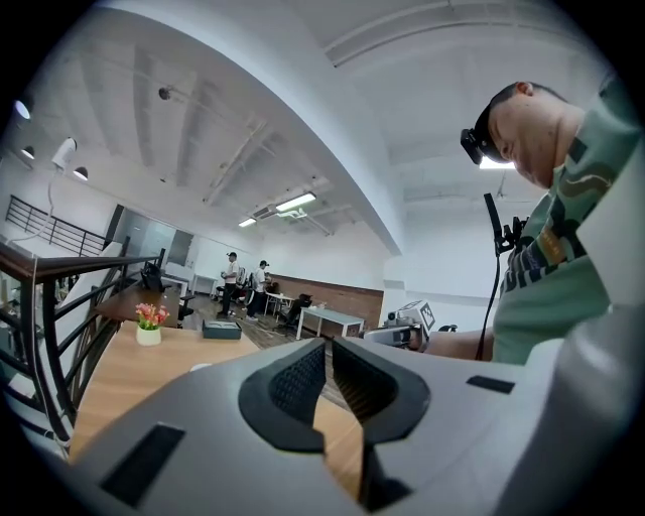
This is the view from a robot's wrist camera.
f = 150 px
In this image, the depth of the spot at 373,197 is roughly five feet.
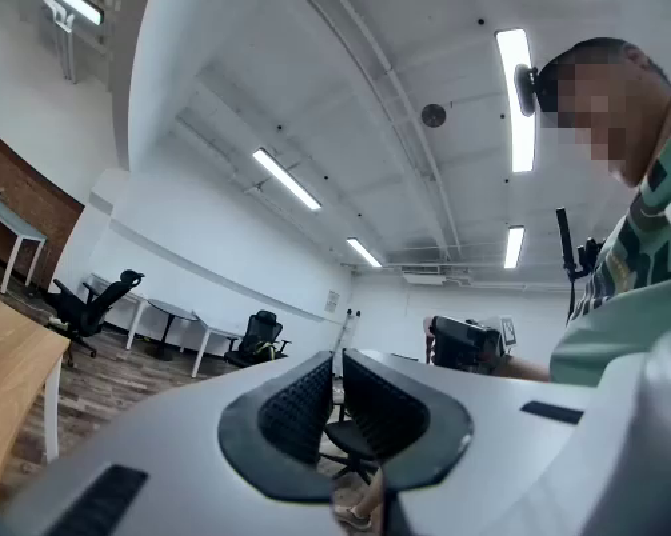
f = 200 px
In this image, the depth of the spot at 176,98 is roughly five feet.
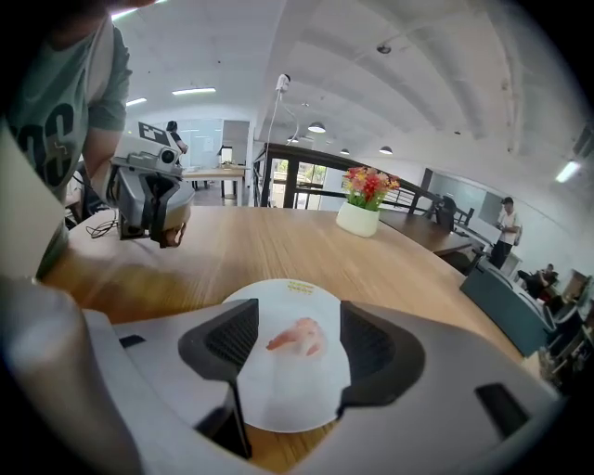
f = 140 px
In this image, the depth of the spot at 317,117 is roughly fifteen feet.
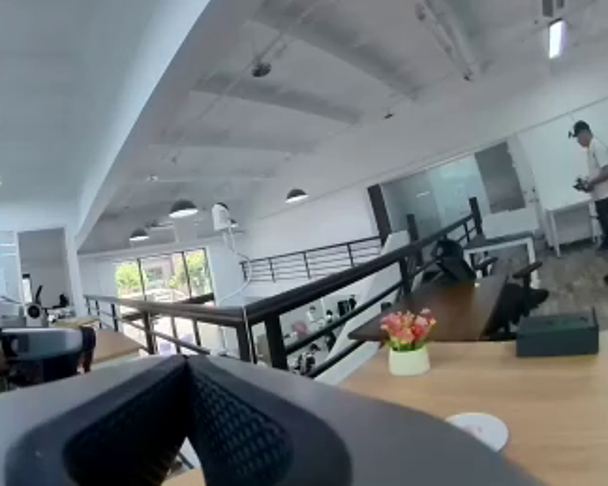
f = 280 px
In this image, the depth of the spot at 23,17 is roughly four feet.
